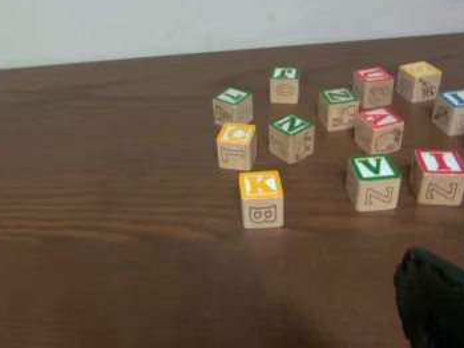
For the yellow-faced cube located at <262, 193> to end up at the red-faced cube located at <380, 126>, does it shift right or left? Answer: right
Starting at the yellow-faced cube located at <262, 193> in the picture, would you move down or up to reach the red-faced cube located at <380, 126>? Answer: up
